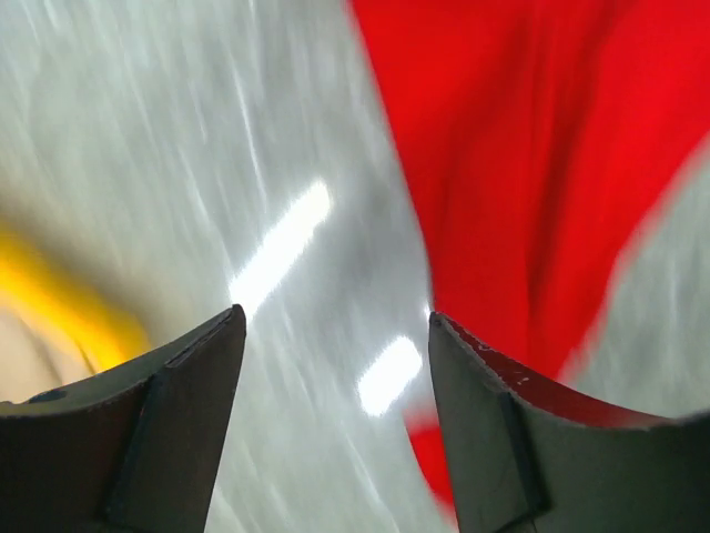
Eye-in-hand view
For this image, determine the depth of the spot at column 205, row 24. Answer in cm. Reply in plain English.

The distance from the camera to the spot at column 205, row 24 is 28.0 centimeters.

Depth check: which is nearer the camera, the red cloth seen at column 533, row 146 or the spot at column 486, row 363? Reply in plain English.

In the depth comparison of the red cloth seen at column 533, row 146 and the spot at column 486, row 363, the closer one is the spot at column 486, row 363.

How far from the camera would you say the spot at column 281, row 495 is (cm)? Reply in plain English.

Measured from the camera, the spot at column 281, row 495 is 32.2 centimeters away.

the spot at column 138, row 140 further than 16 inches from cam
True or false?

False

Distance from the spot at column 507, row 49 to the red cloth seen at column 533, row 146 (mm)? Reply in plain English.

distance from the red cloth seen at column 533, row 146 to the spot at column 507, row 49 is roughly 62 millimeters

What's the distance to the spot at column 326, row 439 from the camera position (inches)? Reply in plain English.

The depth of the spot at column 326, row 439 is 12.4 inches.

